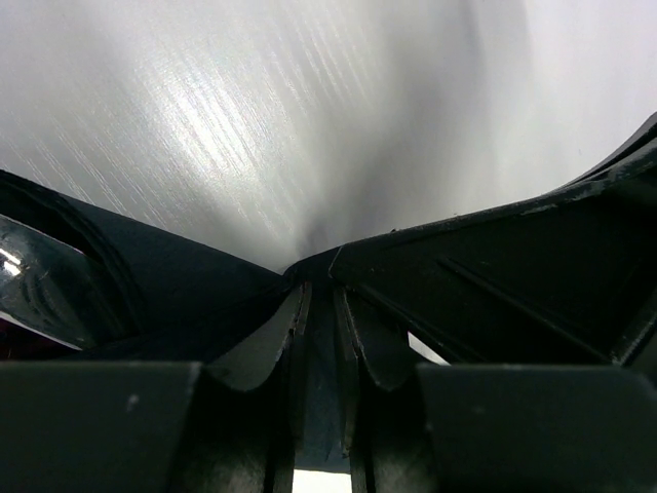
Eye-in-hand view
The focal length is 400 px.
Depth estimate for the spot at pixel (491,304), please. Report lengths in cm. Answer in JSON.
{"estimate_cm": 11.2}
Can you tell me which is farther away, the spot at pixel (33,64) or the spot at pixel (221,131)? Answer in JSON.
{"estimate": "spot at pixel (221,131)"}
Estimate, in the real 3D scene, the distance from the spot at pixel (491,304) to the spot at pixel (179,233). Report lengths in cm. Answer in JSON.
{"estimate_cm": 9.4}
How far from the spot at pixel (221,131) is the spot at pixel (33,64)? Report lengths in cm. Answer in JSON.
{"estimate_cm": 4.8}
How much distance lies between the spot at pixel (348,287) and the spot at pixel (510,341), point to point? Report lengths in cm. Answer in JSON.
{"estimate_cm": 5.2}
